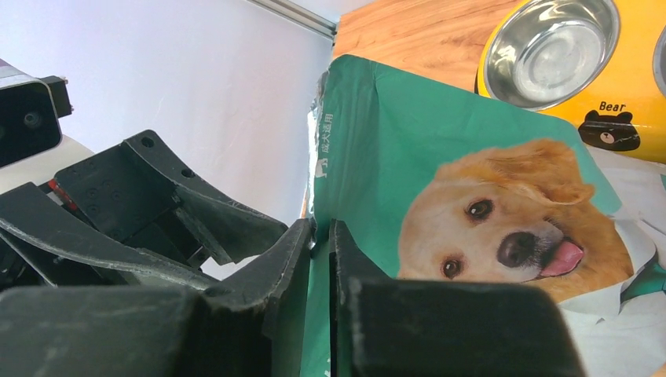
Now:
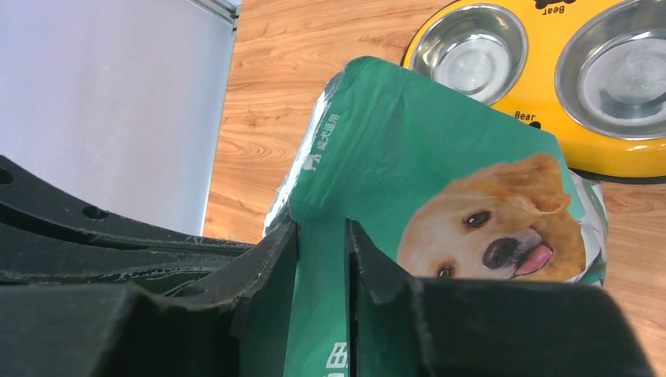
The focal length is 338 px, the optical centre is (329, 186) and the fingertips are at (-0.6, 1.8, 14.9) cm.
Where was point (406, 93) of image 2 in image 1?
[379, 82]
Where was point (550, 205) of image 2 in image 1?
[564, 195]
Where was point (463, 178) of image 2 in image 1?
[451, 163]
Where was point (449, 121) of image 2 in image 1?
[427, 106]
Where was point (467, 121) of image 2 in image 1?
[448, 106]
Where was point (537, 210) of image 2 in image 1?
[548, 199]
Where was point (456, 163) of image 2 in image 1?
[442, 148]
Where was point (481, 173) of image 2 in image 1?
[471, 157]
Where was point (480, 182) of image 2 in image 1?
[471, 167]
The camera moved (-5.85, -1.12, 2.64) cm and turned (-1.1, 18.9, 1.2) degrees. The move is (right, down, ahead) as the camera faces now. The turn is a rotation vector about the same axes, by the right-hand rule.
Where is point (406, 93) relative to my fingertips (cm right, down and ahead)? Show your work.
Same point in image 1: (379, 82)
Lens distortion: small
With the camera's turn undone = (379, 82) rotated by (1.1, -18.9, -1.2) degrees = (264, 74)
Parallax in x = 264 - 406 = -142 px
Pixels from centre = 264 - 329 = -65 px
Depth = (focal length * move right - pixels from centre * move ahead) / parallax = (338 * (-5.85) - (-65) * 2.64) / (-142) = (-1977.3 - (-171.6)) / (-142) = -1805.7 / (-142) = 12.7 cm
Right of the camera = (x - centre x) * depth / focal length = (406 - 329) * 12.7 / 338 = 2.9 cm
Down from the camera = (y - centre y) * depth / focal length = (93 - 186) * 12.7 / 338 = -3.5 cm
Offset = (right, down, depth) - fingertips = (2.9, -3.5, 12.7) - (-0.6, 1.8, 14.9) = (3.5, -5.3, -2.2) cm
Between the fingers? no
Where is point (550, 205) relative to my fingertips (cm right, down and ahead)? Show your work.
Same point in image 1: (564, 195)
Lens distortion: small
With the camera's turn undone = (564, 195) rotated by (1.1, -18.9, -1.2) degrees = (425, 184)
Parallax in x = 425 - 550 = -125 px
Pixels from centre = 425 - 329 = 96 px
Depth = (focal length * move right - pixels from centre * move ahead) / parallax = (338 * (-5.85) - 96 * 2.64) / (-125) = (-1977.3 - 253.44) / (-125) = -2230.74 / (-125) = 17.8 cm
Right of the camera = (x - centre x) * depth / focal length = (550 - 329) * 17.8 / 338 = 11.6 cm
Down from the camera = (y - centre y) * depth / focal length = (205 - 186) * 17.8 / 338 = 1.0 cm
Offset = (right, down, depth) - fingertips = (11.6, 1.0, 17.8) - (-0.6, 1.8, 14.9) = (12.2, -0.8, 2.9) cm
Between the fingers? no
